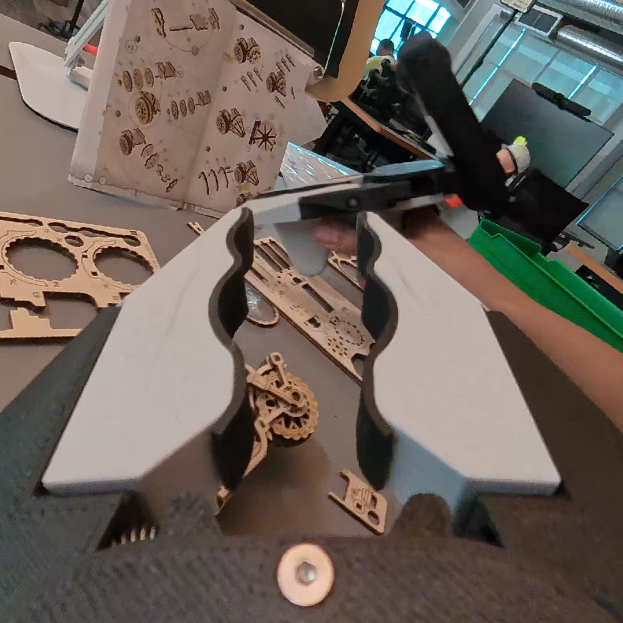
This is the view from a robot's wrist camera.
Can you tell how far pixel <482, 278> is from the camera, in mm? Roughly 296mm
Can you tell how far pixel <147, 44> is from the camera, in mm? Roughly 296mm
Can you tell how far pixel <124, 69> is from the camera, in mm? Roughly 291mm
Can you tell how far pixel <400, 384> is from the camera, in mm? Roughly 79mm
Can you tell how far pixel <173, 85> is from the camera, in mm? Roughly 322mm
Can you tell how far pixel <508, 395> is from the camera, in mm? Roughly 77mm
